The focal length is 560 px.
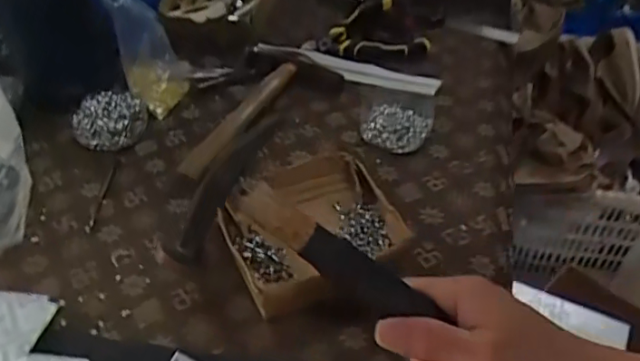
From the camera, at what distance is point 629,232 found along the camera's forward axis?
1.21 meters

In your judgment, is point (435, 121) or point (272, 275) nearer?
point (272, 275)

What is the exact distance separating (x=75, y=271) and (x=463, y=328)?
0.32 metres

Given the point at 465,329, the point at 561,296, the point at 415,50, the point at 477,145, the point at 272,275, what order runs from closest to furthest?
1. the point at 465,329
2. the point at 272,275
3. the point at 477,145
4. the point at 415,50
5. the point at 561,296

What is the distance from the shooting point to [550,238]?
1214 millimetres

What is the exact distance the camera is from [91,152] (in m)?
0.58

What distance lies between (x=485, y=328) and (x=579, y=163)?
82.5 cm

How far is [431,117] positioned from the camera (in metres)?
0.60

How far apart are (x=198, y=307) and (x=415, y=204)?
0.713 feet

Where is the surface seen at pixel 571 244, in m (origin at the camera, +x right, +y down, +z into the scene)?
(0.550, 0.140, 1.229)

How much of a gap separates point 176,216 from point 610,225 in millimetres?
998

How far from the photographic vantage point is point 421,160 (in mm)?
568

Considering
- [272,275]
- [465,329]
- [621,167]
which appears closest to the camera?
[465,329]

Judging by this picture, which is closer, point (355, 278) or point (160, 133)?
point (355, 278)

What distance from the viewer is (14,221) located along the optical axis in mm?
497

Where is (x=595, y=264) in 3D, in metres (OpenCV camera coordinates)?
(0.623, 0.190, 1.273)

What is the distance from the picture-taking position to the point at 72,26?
61.3cm

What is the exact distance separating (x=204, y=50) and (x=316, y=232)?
473 mm

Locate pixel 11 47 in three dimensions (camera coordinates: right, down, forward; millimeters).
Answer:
(-338, -145, 615)

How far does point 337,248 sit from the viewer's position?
1.119 feet

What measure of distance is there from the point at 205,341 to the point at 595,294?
2.474 feet

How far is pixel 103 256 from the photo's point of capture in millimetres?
485

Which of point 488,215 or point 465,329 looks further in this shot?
point 488,215
